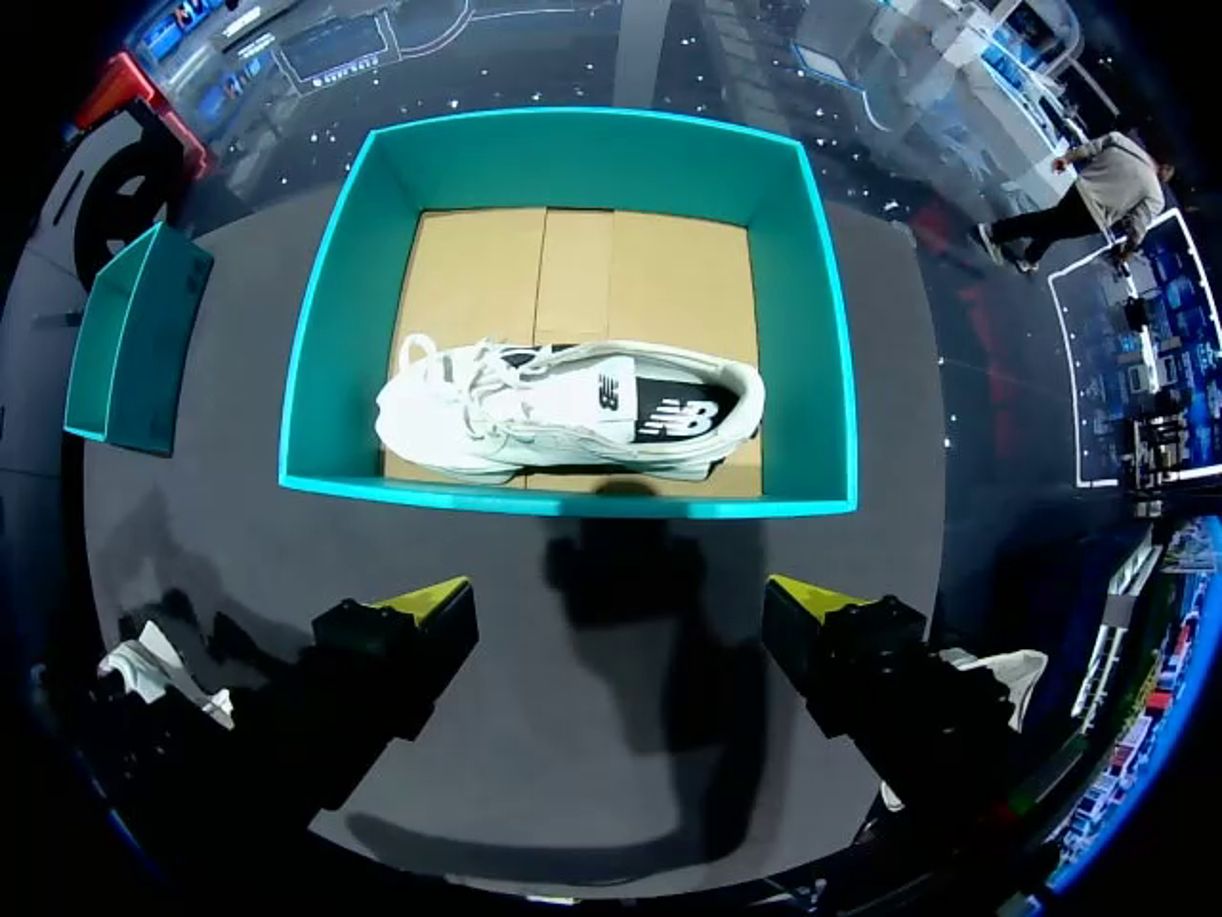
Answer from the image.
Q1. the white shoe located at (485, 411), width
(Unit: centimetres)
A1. 7.5 cm

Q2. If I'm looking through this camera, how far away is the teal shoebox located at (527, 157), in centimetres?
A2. 28.7 cm

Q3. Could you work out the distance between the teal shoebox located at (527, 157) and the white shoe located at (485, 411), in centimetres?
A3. 23.2 cm

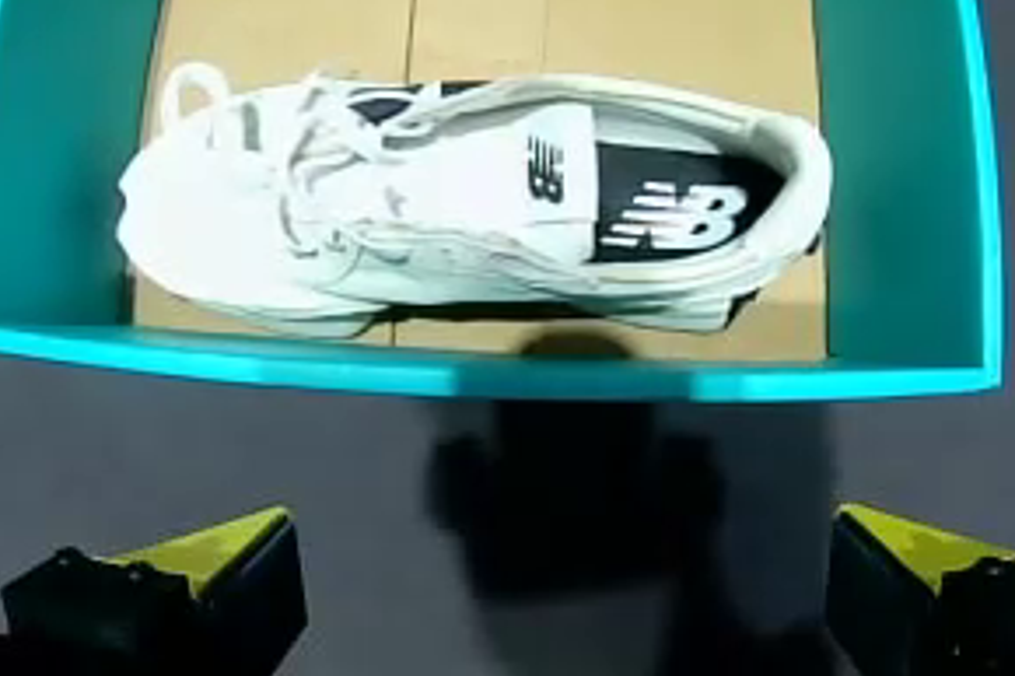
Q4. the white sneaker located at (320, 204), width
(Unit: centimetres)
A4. 7.5 cm

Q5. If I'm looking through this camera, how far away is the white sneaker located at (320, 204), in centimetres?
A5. 25.6 cm

